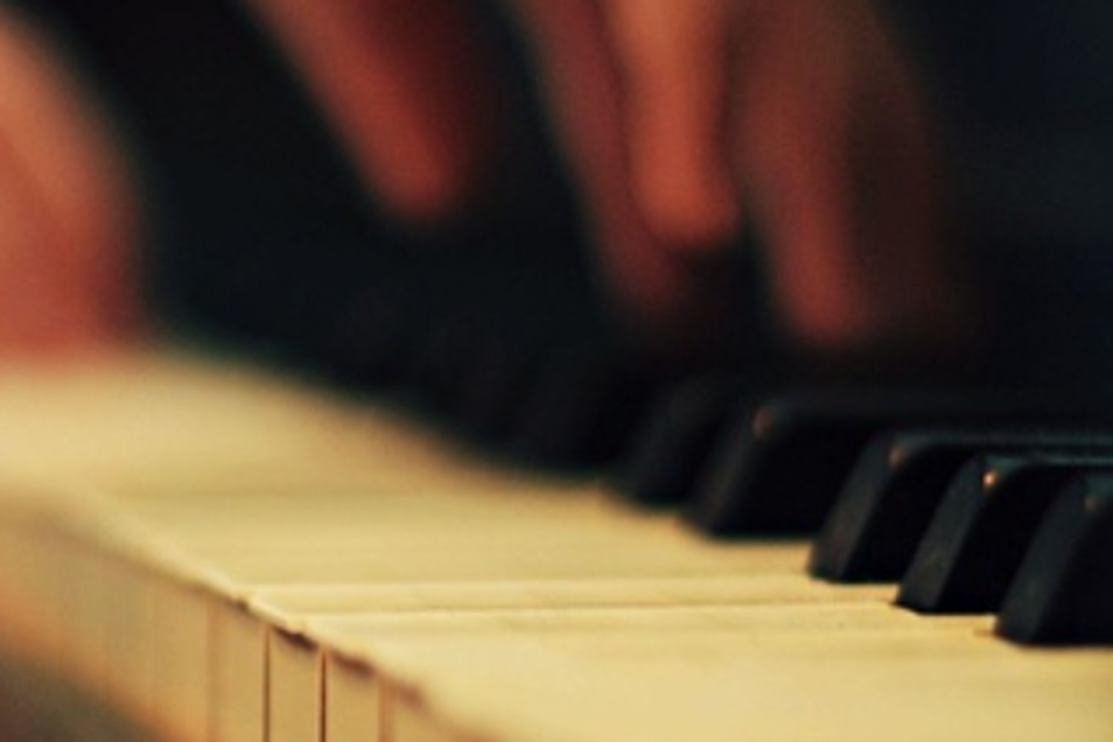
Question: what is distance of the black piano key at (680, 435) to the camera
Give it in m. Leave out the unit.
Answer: 0.406

